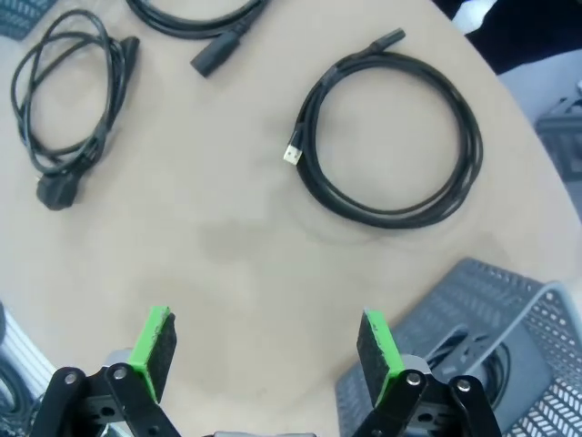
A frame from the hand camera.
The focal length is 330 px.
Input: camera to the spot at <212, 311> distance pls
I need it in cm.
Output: about 30.1 cm
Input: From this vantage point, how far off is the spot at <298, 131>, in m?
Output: about 0.266 m
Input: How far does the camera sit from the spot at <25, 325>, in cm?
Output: about 30.3 cm
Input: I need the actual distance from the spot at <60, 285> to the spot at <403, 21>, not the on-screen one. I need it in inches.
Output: about 17.5 in
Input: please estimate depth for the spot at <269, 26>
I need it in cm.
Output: about 26.3 cm
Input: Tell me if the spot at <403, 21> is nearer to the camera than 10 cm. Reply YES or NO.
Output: NO
